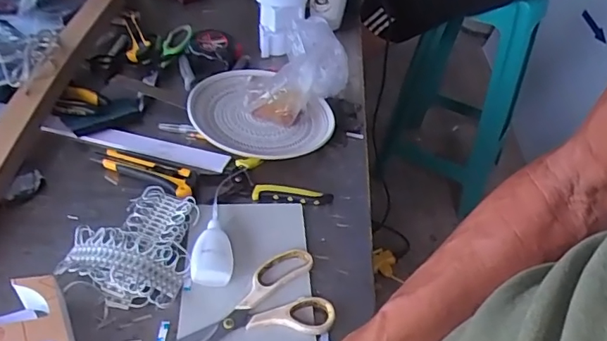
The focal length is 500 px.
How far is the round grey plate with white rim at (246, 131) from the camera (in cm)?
73.4
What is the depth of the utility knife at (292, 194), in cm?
65.2
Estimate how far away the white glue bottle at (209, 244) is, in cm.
57.3
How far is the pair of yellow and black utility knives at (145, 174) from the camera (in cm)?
65.6
